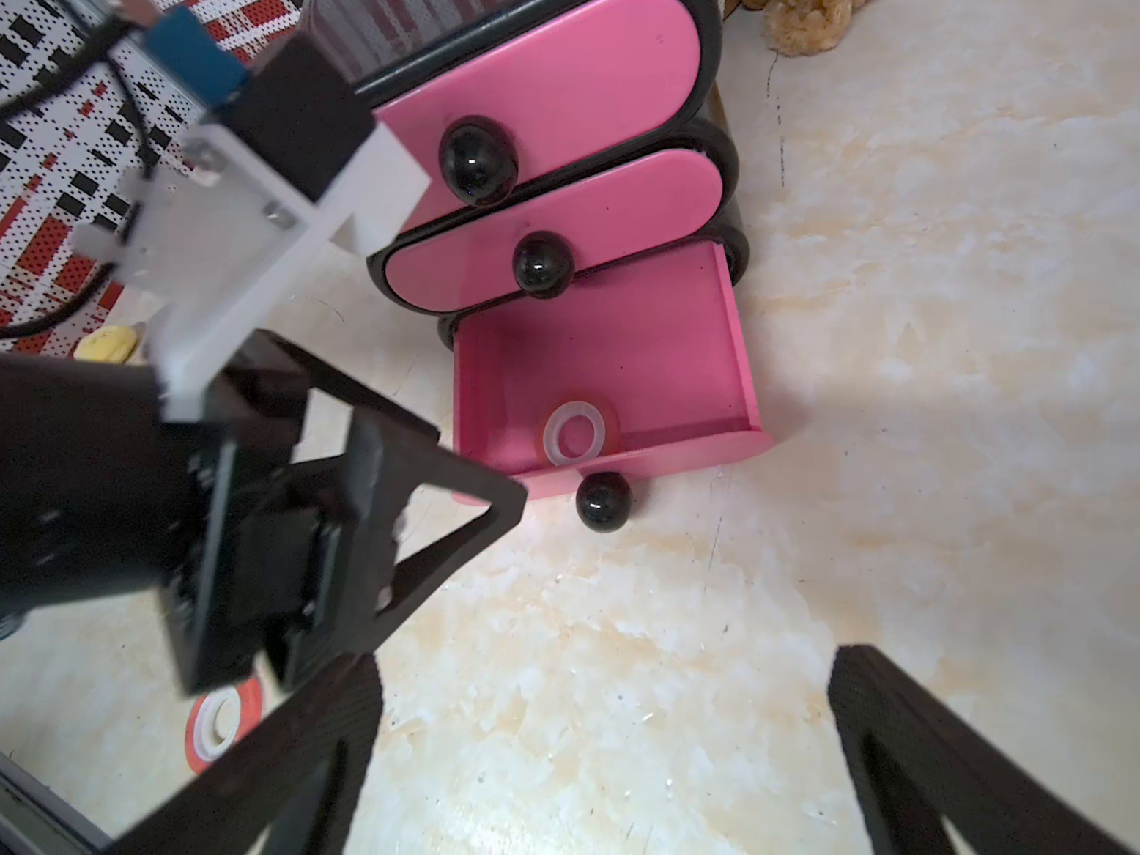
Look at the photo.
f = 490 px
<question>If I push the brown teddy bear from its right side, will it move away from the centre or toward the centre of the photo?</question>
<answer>Toward the centre</answer>
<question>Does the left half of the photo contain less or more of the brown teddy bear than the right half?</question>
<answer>Less</answer>
